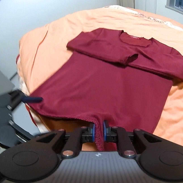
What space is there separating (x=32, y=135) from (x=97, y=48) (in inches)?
15.37

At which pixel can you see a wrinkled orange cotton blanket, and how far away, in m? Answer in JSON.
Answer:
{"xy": [182, 98], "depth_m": 0.227}

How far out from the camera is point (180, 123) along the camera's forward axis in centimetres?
19.1

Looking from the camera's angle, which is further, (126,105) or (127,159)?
(126,105)

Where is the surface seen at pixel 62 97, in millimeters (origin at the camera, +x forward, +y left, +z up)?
(296, 84, -18)

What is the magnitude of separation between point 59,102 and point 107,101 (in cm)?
13.2

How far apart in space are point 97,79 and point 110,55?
118 mm

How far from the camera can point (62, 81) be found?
0.34m

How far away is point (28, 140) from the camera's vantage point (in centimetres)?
14.1

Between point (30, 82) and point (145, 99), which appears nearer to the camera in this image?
point (145, 99)

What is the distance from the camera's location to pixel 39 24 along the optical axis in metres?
1.38

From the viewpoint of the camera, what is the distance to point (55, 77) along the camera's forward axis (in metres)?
0.37

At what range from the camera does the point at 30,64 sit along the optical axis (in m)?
0.46

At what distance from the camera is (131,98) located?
0.26 meters

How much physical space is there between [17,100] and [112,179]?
236 millimetres

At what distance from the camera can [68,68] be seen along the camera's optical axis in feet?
1.25

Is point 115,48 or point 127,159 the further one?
point 115,48

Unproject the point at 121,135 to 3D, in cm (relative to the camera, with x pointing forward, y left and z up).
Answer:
(7.7, -2.4, -3.6)
